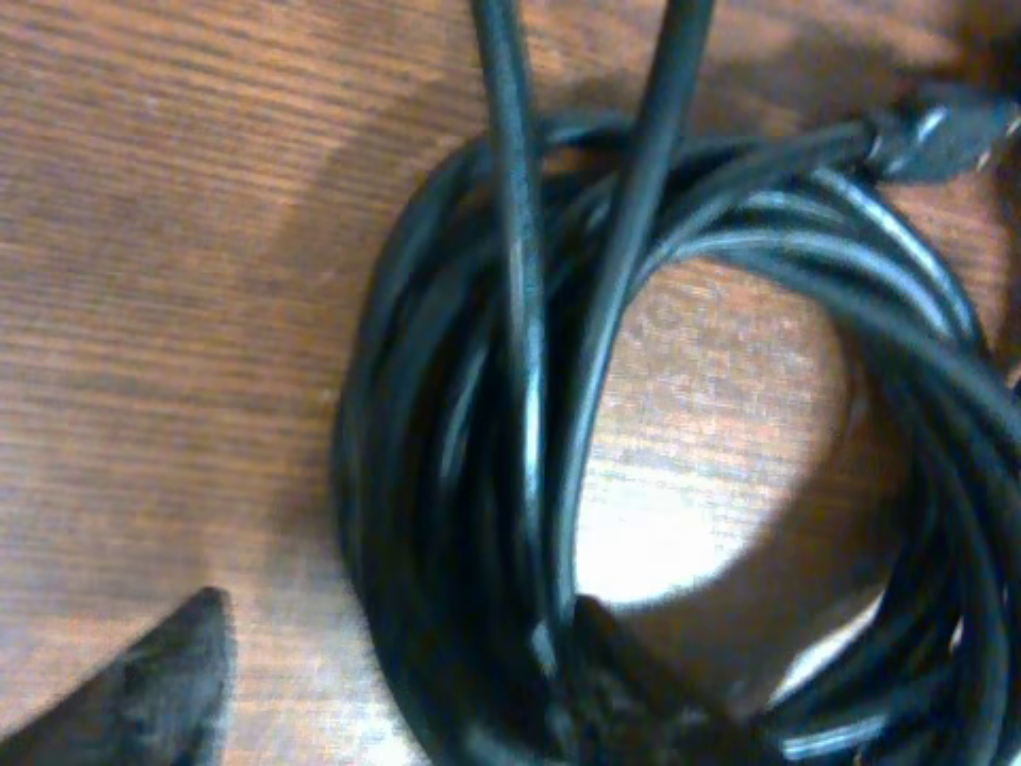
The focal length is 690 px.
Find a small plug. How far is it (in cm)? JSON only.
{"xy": [953, 124], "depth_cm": 10.6}
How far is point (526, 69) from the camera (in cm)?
10.1
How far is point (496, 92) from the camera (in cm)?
9.8
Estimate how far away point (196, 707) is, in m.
0.076
